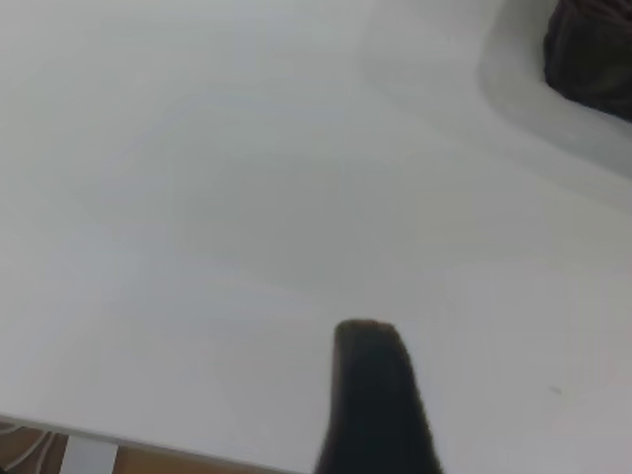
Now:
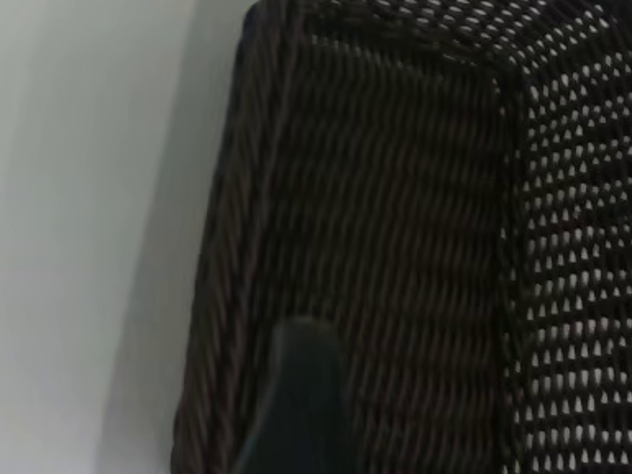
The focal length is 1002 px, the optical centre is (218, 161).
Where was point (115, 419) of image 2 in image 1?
[502, 30]
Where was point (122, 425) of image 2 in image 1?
[506, 34]
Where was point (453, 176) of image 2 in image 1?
out of view
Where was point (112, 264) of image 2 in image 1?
out of view
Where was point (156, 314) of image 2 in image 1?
out of view
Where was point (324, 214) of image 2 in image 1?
out of view
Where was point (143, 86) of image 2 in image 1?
out of view
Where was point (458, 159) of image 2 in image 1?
out of view
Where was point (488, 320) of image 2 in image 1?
out of view
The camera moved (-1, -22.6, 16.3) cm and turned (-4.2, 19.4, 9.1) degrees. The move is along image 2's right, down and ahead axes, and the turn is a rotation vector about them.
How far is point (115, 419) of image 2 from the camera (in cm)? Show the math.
In image 1: (502, 30)
Lens distortion: small
Corrected for the turn = (502, 30) rotated by (4.2, -19.4, -9.1) degrees = (129, -56)
Disparity in y = -56 - 419 = -475 px
Pixels from centre = -56 - 161 = -217 px
Depth = (focal length × move down - pixels from centre × move ahead) / disparity = (1002 × (-22.6) - (-217) × 16.3) / (-475) = (-22645.2 - (-3537.1)) / (-475) = -19108.1 / (-475) = 40.2 cm
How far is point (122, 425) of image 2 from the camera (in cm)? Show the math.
In image 1: (506, 34)
Lens distortion: small
Corrected for the turn = (506, 34) rotated by (4.2, -19.4, -9.1) degrees = (133, -53)
Disparity in y = -53 - 425 = -478 px
Pixels from centre = -53 - 161 = -214 px
Depth = (focal length × move down - pixels from centre × move ahead) / disparity = (1002 × (-22.6) - (-214) × 16.3) / (-478) = (-22645.2 - (-3488.2)) / (-478) = -19157 / (-478) = 40.1 cm
